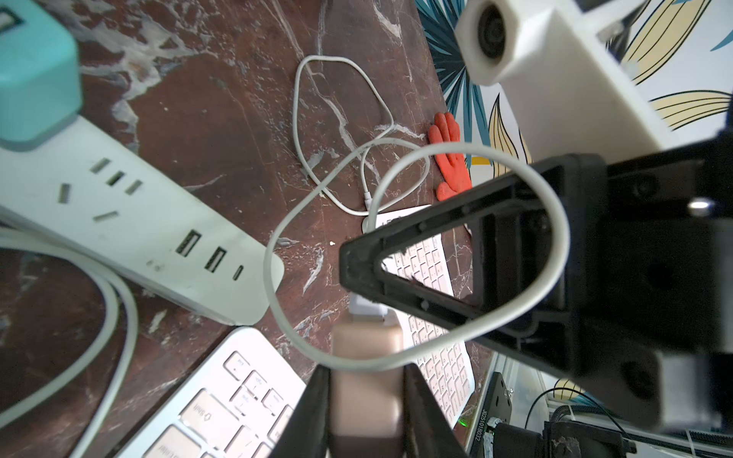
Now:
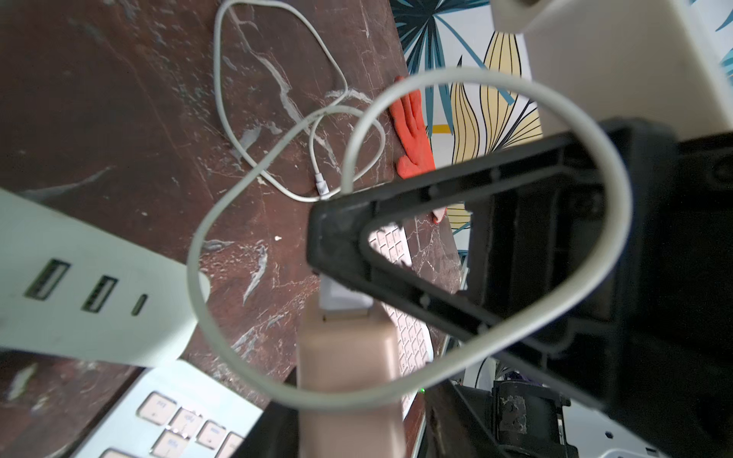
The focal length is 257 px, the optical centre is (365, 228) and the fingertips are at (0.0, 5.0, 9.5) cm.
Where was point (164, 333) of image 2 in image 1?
[250, 298]
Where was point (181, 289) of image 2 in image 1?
[261, 272]
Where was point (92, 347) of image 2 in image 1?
[207, 298]
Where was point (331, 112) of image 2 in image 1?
[378, 143]
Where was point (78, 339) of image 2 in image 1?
[200, 289]
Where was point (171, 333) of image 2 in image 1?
[255, 300]
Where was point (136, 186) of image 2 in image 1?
[236, 190]
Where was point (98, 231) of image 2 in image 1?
[219, 216]
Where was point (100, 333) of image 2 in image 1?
[213, 289]
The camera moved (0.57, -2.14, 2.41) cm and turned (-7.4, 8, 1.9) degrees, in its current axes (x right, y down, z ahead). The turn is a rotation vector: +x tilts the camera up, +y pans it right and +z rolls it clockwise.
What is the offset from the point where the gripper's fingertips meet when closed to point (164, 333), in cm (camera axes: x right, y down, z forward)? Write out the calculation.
In image 1: (250, 298)
Lens distortion: small
Without the rotation = (250, 298) rotated by (7.4, -8, -1.9) degrees = (210, 272)
Shift in y = 272 - 333 = -61 px
Pixels from centre = 272 - 228 = 44 px
Depth = (focal length × move down - pixels from centre × move ahead) / shift = (257 × (-2.14) - 44 × 2.41) / (-61) = (-549.98 - 106.04) / (-61) = -656.02 / (-61) = 10.8 cm
Right of the camera ≈ -8.5 cm
Down from the camera ≈ 4.2 cm
Offset = (right, down, depth) - fingertips = (-8.5, 4.2, 10.8) - (0.0, 5.0, 9.5) = (-8.5, -0.8, 1.3) cm
Between the fingers? no
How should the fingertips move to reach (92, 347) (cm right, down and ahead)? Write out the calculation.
In image 1: (207, 298)
Lens distortion: small
Without the rotation = (207, 298) rotated by (7.4, -8, -1.9) degrees = (161, 275)
Shift in y = 275 - 347 = -72 px
Pixels from centre = 275 - 228 = 47 px
Depth = (focal length × move down - pixels from centre × move ahead) / shift = (257 × (-2.14) - 47 × 2.41) / (-72) = (-549.98 - 113.27) / (-72) = -663.25 / (-72) = 9.2 cm
Right of the camera ≈ -9.8 cm
Down from the camera ≈ 4.0 cm
Offset = (right, down, depth) - fingertips = (-9.8, 4.0, 9.2) - (0.0, 5.0, 9.5) = (-9.8, -1.0, -0.3) cm
Between the fingers? no
